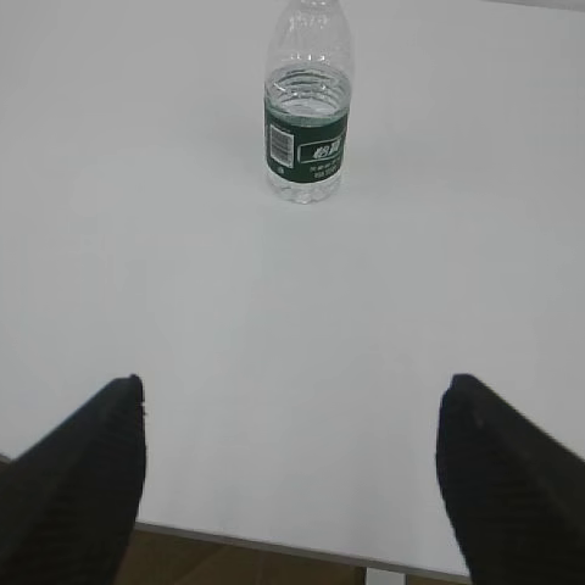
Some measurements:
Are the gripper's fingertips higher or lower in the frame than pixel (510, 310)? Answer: lower
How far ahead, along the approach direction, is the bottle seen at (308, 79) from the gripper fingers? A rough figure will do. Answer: about 30 centimeters
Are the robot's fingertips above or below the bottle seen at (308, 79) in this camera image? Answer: below
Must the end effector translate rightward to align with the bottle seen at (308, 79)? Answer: yep
